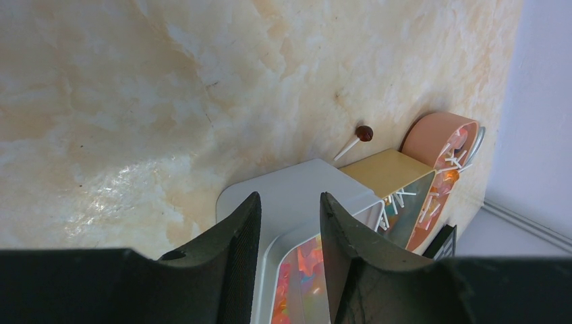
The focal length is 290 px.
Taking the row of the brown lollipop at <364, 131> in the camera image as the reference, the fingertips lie below it.
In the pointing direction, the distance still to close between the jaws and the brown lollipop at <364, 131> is 4 in.
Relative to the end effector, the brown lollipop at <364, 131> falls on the right.
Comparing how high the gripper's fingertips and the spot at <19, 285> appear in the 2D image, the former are higher.
